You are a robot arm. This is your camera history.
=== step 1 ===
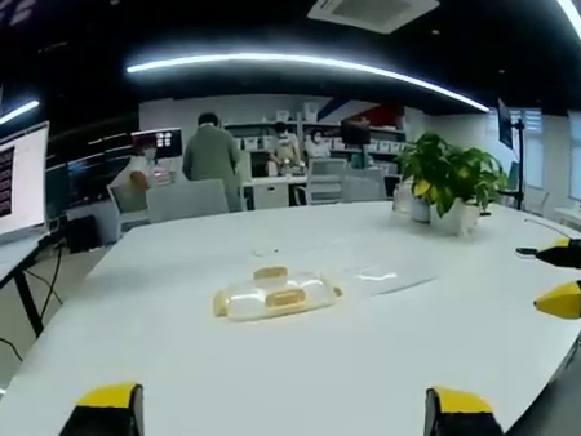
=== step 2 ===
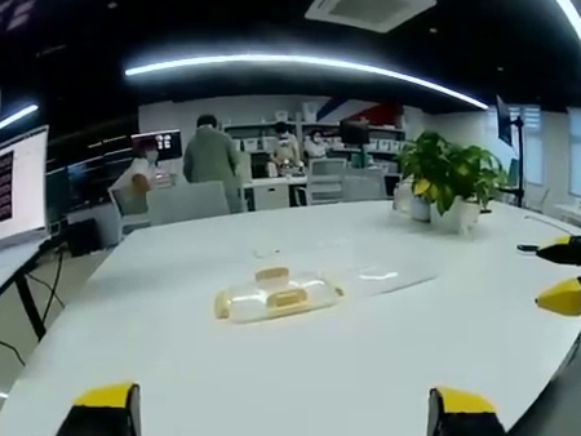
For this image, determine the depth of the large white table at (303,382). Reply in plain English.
Roughly 0.247 m from the viewpoint.
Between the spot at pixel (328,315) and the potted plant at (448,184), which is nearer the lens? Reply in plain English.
The closer one is the spot at pixel (328,315).
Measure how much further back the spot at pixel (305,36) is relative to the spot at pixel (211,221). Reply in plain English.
That's about 2.603 m.
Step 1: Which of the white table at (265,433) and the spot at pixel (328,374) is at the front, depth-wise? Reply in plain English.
The closer one is the white table at (265,433).
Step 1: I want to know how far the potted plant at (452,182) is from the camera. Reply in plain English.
About 0.738 m from the camera.
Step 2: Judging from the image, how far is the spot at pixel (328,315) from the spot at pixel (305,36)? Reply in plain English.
About 4.595 m.
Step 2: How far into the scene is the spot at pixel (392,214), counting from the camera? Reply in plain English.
Its depth is about 1.081 m.
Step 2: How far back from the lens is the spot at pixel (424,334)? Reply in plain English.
0.309 m.
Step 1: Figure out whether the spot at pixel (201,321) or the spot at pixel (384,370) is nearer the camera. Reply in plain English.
The closer one is the spot at pixel (384,370).
